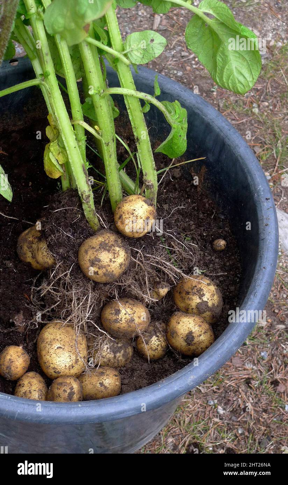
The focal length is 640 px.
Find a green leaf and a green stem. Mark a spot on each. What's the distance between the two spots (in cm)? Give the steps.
Green leaf: pixel (176, 132), depth ≈ 77.8 cm
Green stem: pixel (134, 111), depth ≈ 79.0 cm
Difference in the image plane ≈ 5.8 cm
Depth difference = 79.0 − 77.8 = 1.2 cm
Total distance = √(difference in the image plane² + depth difference²) = √(5.8² + 1.2²) = 5.9 cm
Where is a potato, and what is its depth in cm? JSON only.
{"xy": [62, 350], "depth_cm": 81.2}
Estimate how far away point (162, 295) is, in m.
0.88
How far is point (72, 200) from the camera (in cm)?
84.5
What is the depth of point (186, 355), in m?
0.85
